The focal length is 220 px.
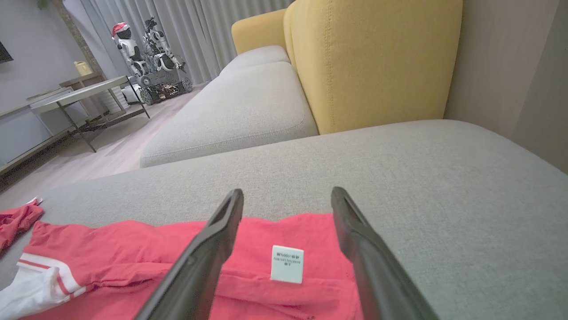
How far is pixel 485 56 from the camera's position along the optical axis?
412mm

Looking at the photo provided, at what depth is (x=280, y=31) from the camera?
2.407 m

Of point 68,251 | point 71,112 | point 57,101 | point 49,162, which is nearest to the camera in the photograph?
point 68,251

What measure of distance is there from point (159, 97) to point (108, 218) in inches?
127.92

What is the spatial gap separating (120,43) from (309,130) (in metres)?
3.727

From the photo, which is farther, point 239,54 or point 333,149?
point 239,54

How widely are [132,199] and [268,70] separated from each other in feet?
3.452

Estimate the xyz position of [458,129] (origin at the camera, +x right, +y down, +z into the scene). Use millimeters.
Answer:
(316, -88, 390)

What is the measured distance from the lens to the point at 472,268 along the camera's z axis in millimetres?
186

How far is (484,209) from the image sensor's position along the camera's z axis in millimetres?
231

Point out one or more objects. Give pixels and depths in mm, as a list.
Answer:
- label [286,264]: 178 mm

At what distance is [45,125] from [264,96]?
2.486m

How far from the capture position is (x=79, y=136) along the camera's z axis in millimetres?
2456

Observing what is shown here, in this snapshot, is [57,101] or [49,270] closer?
[49,270]

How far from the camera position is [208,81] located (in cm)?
356.3

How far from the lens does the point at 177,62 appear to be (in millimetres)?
3022

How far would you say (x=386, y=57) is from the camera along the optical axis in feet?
1.482

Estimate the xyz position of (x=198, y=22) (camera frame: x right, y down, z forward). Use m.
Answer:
(-1.243, -2.253, 3.110)
